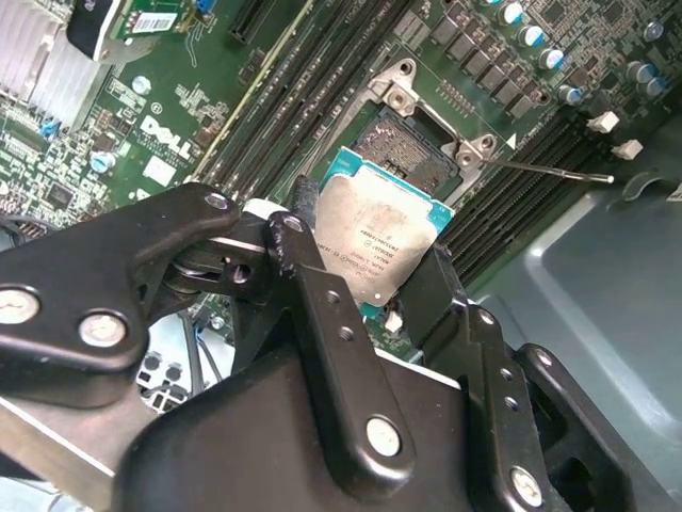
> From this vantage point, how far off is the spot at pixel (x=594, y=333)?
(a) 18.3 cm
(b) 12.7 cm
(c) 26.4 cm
(a) 18.3 cm
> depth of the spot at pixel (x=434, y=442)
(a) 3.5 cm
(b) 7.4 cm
(b) 7.4 cm
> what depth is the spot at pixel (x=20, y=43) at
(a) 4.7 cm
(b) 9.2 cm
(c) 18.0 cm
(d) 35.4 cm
(c) 18.0 cm
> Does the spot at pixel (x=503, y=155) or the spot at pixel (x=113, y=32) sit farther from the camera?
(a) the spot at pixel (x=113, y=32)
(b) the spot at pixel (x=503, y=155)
(b) the spot at pixel (x=503, y=155)
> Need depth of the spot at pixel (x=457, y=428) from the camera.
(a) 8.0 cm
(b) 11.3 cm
(a) 8.0 cm
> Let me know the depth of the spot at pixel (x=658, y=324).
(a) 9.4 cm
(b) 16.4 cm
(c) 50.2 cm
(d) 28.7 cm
(b) 16.4 cm
